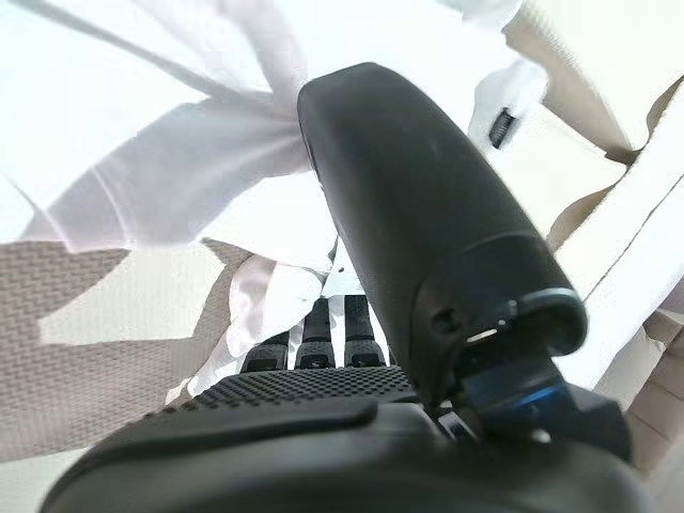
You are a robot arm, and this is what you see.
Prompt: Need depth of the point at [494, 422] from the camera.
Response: Approximately 1.9 inches.

